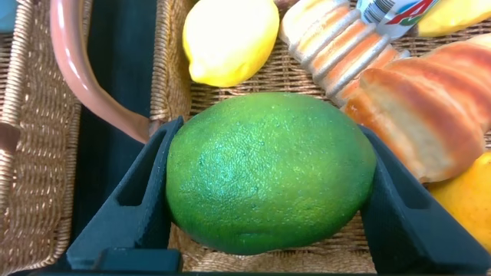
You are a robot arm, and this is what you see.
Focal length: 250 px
If the lemon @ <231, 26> and the croissant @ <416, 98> swapped places, would the lemon end up farther right in the picture? Yes.
Reading the image from left to right, which do you come to first, the croissant or the lemon? The lemon.
Suppose the picture is drawn on a screen starting at its top row. Which shows up first, the croissant or the green fruit @ <271, 161>? The croissant.
If the camera were focused on the green fruit @ <271, 161>, would switching to the croissant mean focusing farther away? Yes.
Suppose a lens blur is added that grows stronger with distance from the camera. Which of the green fruit @ <271, 161> or the croissant would be less blurred? The green fruit.
